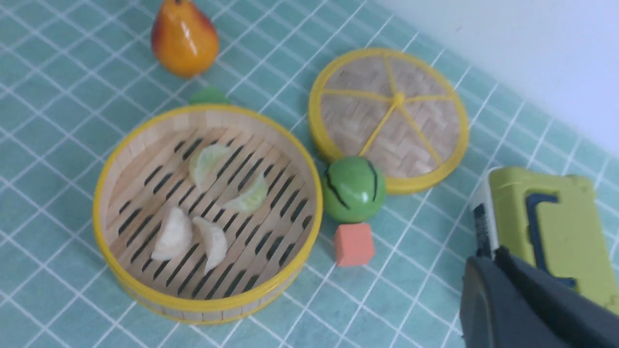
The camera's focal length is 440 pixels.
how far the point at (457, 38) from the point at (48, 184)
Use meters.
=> 0.547 m
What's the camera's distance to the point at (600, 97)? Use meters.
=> 0.569 m
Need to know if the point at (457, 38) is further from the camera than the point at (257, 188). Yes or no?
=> yes
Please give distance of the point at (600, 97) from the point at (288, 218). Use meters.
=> 0.436 m
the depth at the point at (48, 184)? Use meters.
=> 0.471 m
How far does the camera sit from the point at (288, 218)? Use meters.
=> 0.466 m
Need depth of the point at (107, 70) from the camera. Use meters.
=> 0.543 m
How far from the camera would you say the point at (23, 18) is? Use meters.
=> 0.553 m
